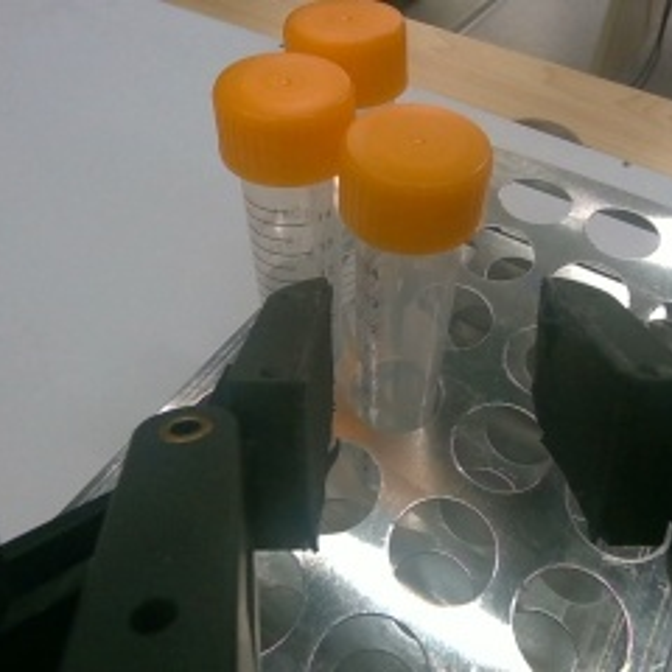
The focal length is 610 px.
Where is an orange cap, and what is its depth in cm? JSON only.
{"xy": [281, 91], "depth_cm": 8.7}
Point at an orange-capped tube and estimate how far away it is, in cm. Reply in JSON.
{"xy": [415, 169], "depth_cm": 7.8}
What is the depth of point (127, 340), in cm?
22.0
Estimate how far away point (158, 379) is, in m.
0.210
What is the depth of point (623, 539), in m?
0.078
